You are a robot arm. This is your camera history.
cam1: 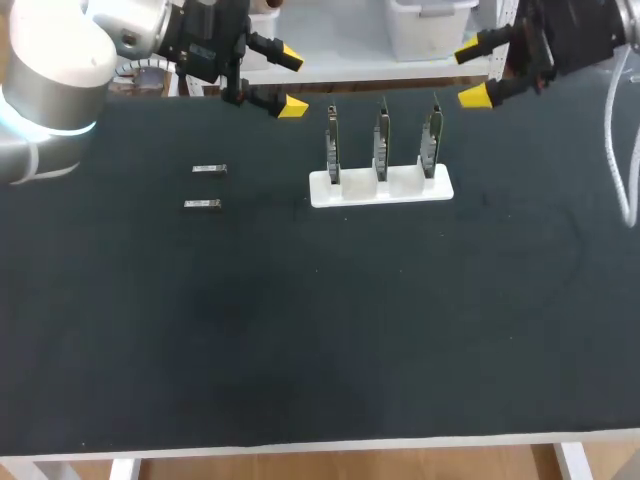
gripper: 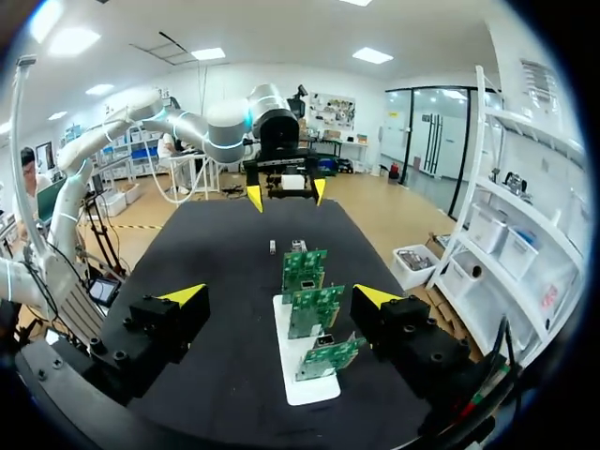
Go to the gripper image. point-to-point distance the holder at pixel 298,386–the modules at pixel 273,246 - 0.369 m
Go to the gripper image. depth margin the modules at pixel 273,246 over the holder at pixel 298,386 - 0.320 m
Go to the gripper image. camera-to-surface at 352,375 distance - 0.228 m
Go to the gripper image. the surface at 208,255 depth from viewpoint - 0.489 m
